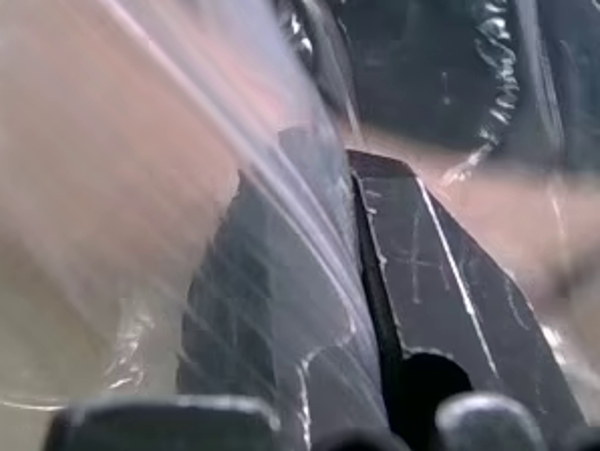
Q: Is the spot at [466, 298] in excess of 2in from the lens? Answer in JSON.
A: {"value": true}
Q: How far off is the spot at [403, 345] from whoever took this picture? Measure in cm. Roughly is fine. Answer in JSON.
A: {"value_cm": 8}
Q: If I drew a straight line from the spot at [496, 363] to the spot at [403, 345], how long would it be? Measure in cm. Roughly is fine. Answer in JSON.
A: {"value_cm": 1}
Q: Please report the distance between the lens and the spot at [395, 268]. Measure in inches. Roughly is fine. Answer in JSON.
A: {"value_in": 3}
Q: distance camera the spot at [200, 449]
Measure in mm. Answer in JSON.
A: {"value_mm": 68}
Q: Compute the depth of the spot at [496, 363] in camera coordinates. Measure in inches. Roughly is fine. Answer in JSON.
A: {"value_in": 3}
